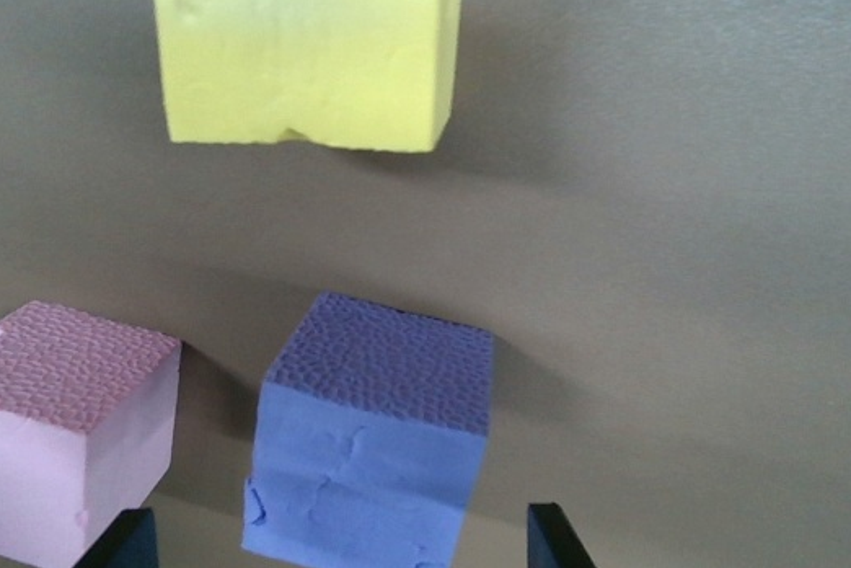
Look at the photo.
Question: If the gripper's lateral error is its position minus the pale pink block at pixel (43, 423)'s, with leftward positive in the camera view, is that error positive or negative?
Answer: negative

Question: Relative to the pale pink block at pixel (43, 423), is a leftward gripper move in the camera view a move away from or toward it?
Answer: toward

